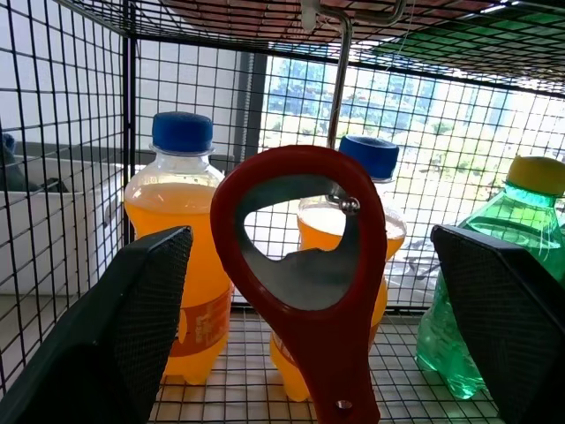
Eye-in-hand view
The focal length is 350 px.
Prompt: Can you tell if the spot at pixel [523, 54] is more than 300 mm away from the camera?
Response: No

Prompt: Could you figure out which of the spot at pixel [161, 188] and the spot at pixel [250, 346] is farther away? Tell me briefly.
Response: Looks like the spot at pixel [250, 346].

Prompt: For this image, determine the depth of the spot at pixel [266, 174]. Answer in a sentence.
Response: The depth is 90 mm.

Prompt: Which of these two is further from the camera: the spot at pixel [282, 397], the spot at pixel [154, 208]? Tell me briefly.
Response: Farther: the spot at pixel [282, 397]

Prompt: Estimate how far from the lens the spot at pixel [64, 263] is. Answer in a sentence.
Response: Its depth is about 273 mm.

